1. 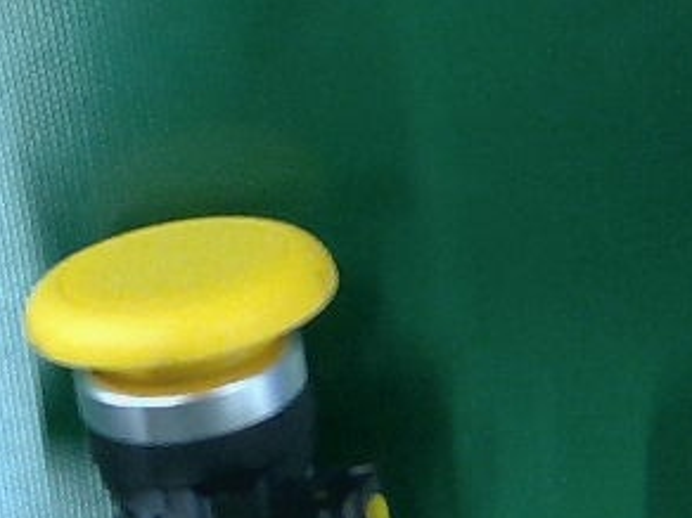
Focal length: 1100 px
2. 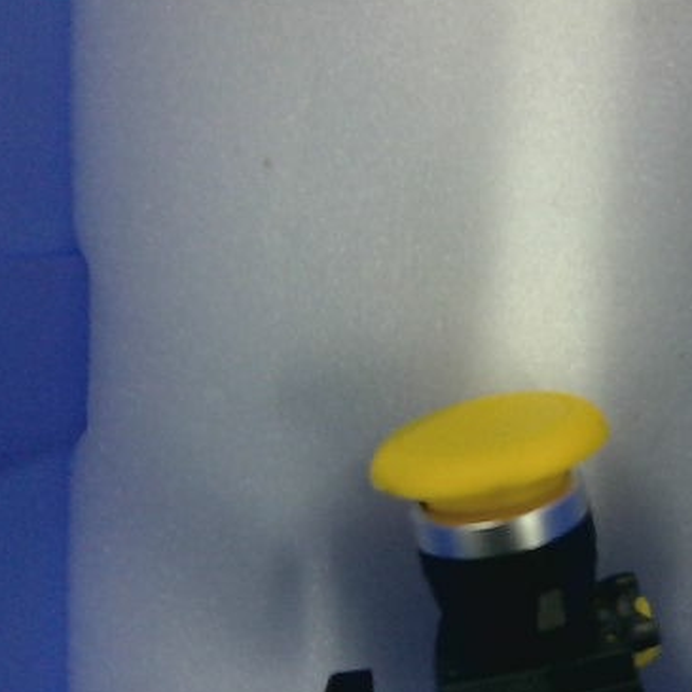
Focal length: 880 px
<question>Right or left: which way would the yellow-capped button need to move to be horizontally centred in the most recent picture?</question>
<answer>left</answer>
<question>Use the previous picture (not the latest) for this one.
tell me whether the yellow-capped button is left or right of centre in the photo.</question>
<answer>left</answer>
